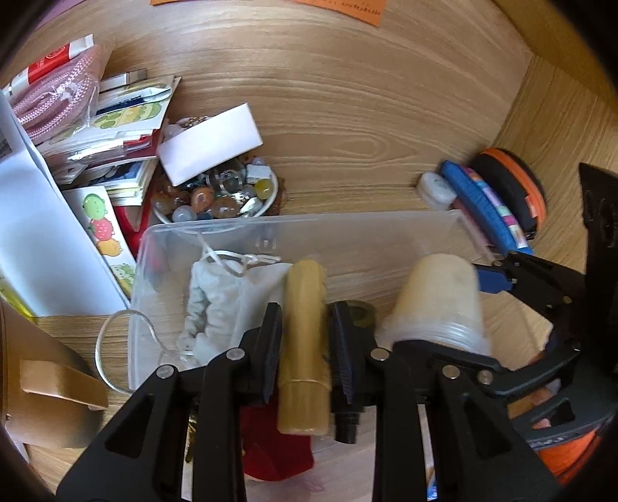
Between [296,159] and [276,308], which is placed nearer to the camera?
[276,308]

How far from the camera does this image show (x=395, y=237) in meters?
0.192

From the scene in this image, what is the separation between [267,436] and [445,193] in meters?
0.369

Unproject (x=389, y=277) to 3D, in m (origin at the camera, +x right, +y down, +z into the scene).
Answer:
(0.081, 0.025, 0.227)

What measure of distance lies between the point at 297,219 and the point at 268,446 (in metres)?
0.130

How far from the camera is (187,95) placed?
0.157 meters

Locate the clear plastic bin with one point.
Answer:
(347, 228)

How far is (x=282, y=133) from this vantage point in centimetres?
22.4

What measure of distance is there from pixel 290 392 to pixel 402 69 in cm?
30.0

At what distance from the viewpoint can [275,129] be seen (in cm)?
21.7

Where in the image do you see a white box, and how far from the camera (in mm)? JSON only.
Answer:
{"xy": [210, 143], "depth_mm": 140}

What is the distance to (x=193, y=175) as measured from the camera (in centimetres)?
15.0

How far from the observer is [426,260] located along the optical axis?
0.151 m

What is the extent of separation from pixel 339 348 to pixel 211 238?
98 mm

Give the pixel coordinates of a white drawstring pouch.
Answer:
[216, 293]

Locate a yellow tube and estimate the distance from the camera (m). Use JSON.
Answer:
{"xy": [304, 340], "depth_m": 0.100}

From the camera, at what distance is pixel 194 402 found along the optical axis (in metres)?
0.064

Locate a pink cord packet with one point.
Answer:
(58, 96)

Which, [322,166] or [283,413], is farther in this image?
[322,166]

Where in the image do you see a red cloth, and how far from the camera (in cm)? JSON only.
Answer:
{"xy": [274, 448], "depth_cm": 8.5}

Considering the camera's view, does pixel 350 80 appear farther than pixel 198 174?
Yes

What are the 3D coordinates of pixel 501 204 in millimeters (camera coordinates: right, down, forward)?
(289, -73, 266)

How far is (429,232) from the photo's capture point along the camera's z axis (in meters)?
0.203
